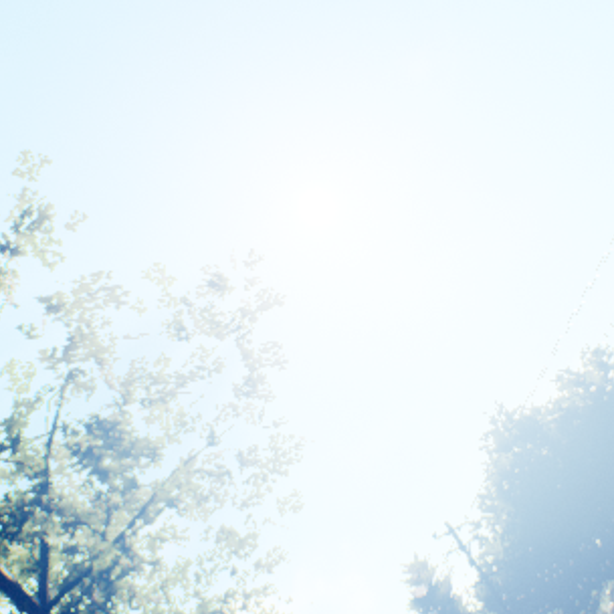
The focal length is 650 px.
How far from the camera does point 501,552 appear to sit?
7165cm

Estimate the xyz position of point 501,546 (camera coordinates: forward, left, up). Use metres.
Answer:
(72.13, -23.23, -28.17)

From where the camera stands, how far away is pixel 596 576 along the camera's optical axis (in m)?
65.7

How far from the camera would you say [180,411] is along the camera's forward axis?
21674 millimetres

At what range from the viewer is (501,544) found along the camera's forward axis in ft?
226

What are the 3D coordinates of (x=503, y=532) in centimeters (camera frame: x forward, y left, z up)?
(7015, -2282, -2580)

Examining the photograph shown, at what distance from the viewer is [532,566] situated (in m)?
69.5

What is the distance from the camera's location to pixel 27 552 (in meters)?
21.6

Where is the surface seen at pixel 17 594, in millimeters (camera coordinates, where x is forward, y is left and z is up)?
(19105, 7457, -7797)

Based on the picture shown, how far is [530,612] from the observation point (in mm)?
70665

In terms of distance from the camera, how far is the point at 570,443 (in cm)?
6980

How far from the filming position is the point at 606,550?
6811cm
